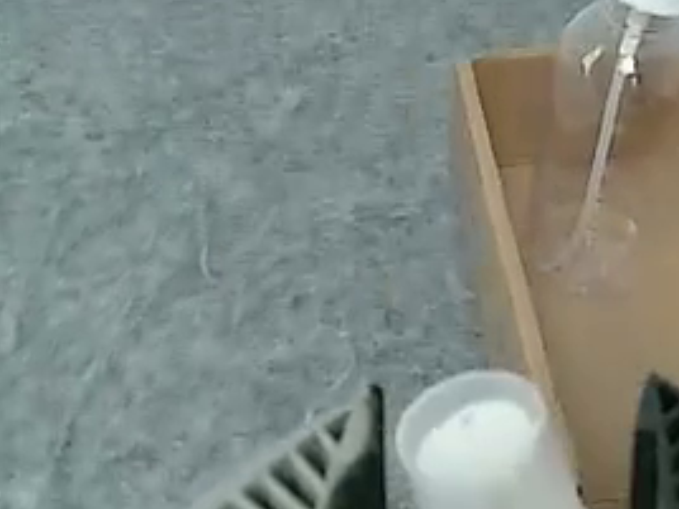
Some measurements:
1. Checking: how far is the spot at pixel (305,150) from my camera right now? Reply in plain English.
Looking through the camera, the spot at pixel (305,150) is about 38.5 cm away.
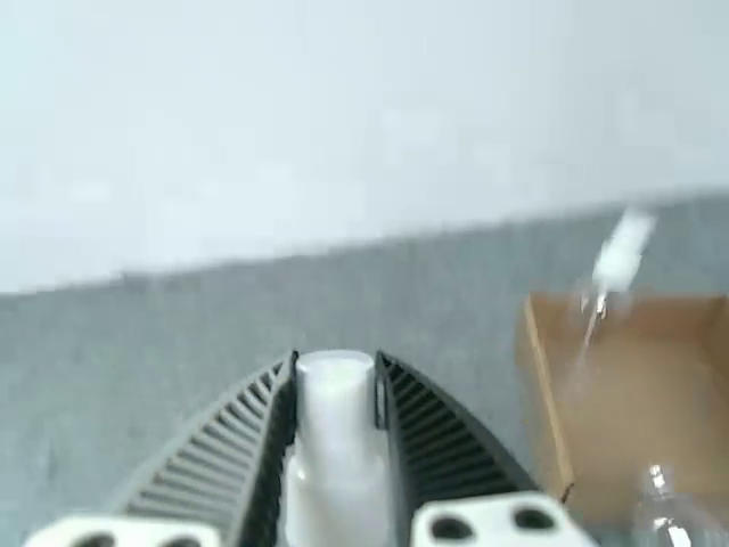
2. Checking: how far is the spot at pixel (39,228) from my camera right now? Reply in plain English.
Looking through the camera, the spot at pixel (39,228) is about 59.7 cm away.
